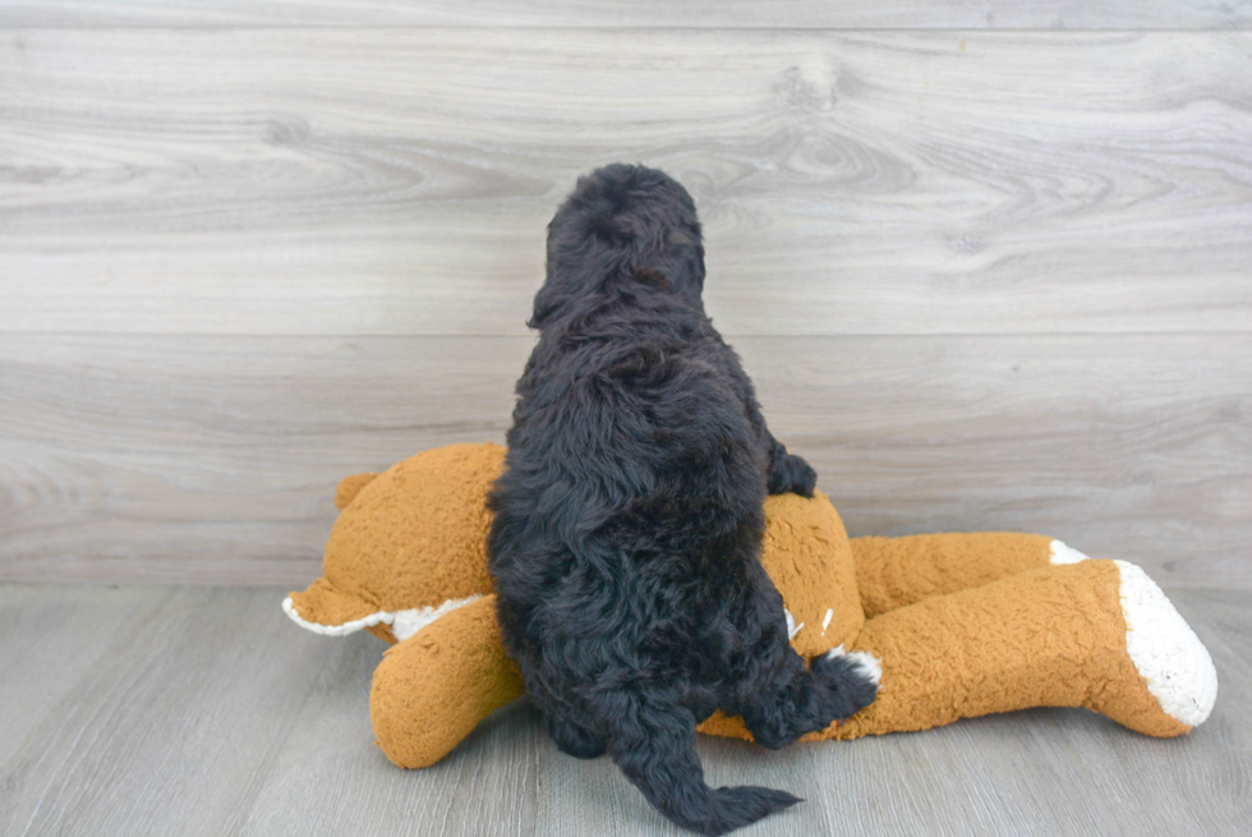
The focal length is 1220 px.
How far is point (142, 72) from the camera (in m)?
0.943
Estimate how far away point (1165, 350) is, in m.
0.968
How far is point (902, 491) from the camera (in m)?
1.010
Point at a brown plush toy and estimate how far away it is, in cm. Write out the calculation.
Position in the image: (825, 585)
Edges: (289, 598), (1202, 649)
Size in the image = √((1202 − 289)² + (649 − 598)²) = 914 px
Actual size ≈ 60.0 cm
Distance from the camera = focal length × actual size / size in the image = 1220 × 60.0 / 914 = 80.1 cm
